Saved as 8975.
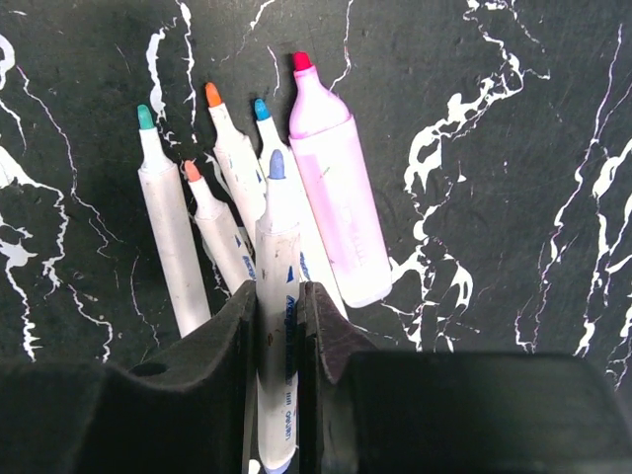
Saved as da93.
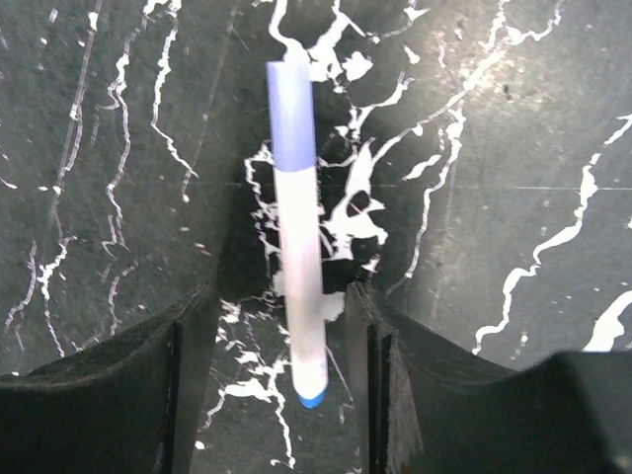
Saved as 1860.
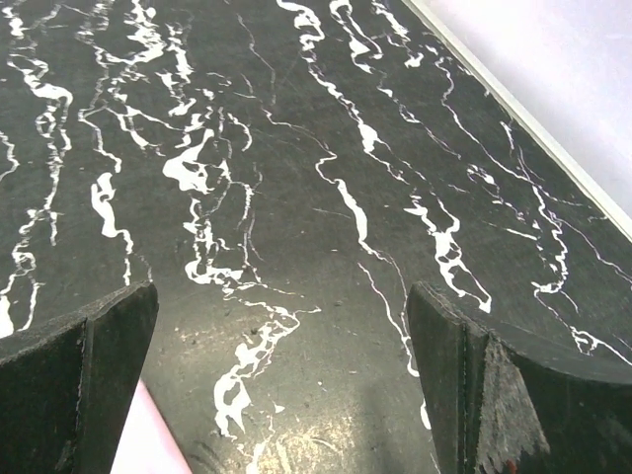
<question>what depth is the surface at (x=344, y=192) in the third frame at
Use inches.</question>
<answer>10.6 inches</answer>
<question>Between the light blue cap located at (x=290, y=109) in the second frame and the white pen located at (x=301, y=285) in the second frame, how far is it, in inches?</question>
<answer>2.3 inches</answer>
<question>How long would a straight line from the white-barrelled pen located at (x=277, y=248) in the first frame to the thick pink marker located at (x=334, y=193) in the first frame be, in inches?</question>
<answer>1.9 inches</answer>
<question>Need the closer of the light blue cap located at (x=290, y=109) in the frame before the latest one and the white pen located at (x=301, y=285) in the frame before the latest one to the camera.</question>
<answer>The light blue cap</answer>
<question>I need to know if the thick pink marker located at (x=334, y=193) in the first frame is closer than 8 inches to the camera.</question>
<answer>Yes</answer>
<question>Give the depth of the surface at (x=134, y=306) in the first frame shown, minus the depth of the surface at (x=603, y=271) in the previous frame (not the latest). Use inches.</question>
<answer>0.9 inches</answer>
